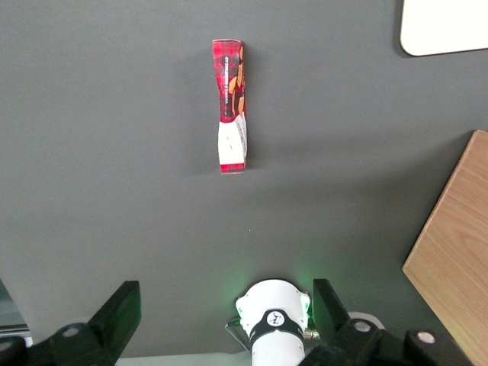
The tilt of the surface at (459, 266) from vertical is 1 degree.
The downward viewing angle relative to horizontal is 66 degrees.
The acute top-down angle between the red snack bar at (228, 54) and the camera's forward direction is 3 degrees.
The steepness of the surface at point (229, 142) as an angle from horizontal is 2 degrees.
